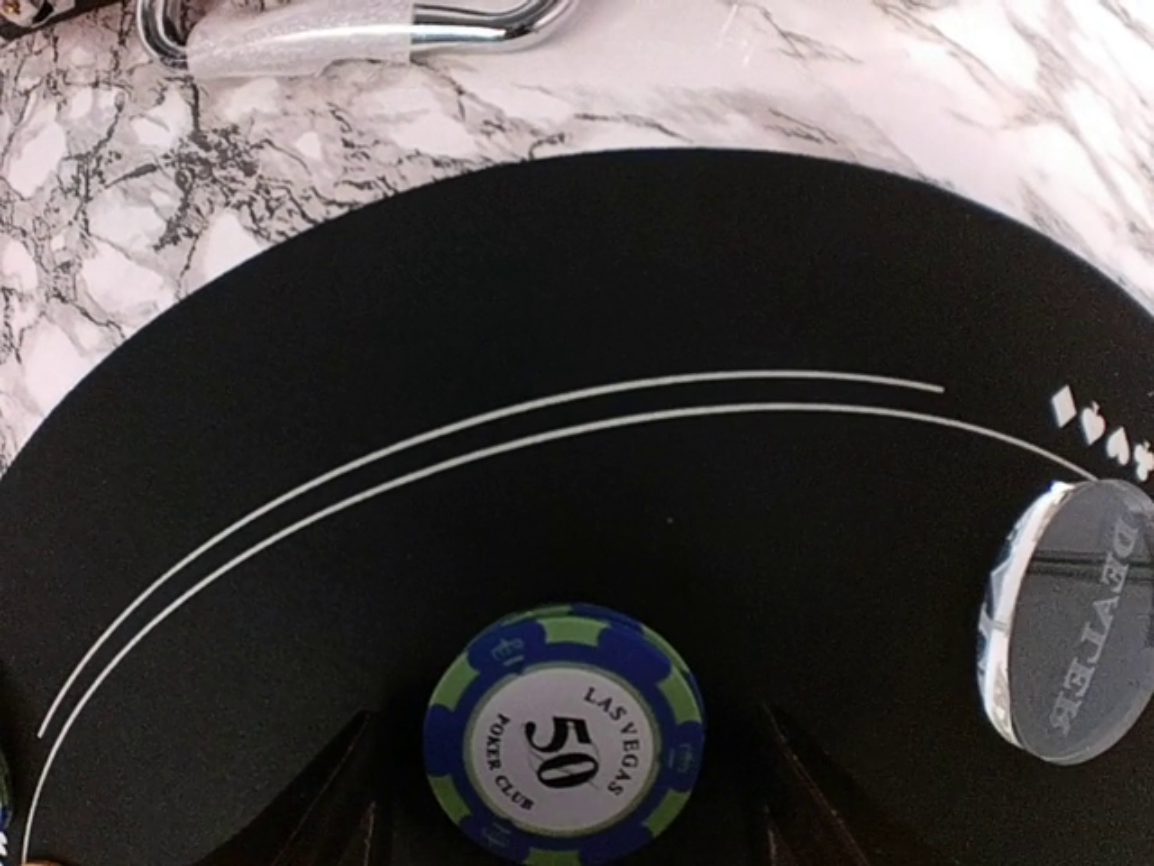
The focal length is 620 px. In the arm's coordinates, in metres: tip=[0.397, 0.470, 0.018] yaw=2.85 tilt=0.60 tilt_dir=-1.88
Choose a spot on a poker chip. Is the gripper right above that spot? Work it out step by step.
Poker chip: at (567, 720)
Where the gripper would land: (568, 744)
Offset right in the image ≈ -0.001 m
Offset up in the image ≈ 0.009 m
Image right, in the arm's axes = (cos(yaw), sin(yaw)) = (cos(2.85), sin(2.85)) = (-0.958, 0.287)
Image up, in the arm's axes = (-sin(yaw), cos(yaw)) = (-0.287, -0.958)
Move = offset right × image right + offset up × image up = -0.001 × (-0.958, 0.287) + 0.009 × (-0.287, -0.958) = (-0.002, -0.009) m
Target = tip + move = (0.397, 0.470) + (-0.002, -0.009) = (0.395, 0.461) m
Distance to move = √((-0.002)² + (-0.009)²) = 0.009 m
Lined up (within 0.02 m)? 0.009 < 0.02, so yes
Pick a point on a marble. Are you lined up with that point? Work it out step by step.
Marble: at (146, 179)
Where the gripper would land: (568, 744)
Offset right in the image ≈ -0.093 m
Offset up in the image ≈ 0.110 m
Image right, in the arm's axes = (cos(yaw), sin(yaw)) = (cos(2.85), sin(2.85)) = (-0.958, 0.287)
Image up, in the arm's axes = (-sin(yaw), cos(yaw)) = (-0.287, -0.958)
Move = offset right × image right + offset up × image up = -0.093 × (-0.958, 0.287) + 0.110 × (-0.287, -0.958) = (0.058, -0.132) m
Target = tip + move = (0.397, 0.470) + (0.058, -0.132) = (0.455, 0.338) m
Distance to move = √(0.058² + (-0.132)²) = 0.144 m
Lined up (within 0.02 m)? 0.144 ≥ 0.02, so no
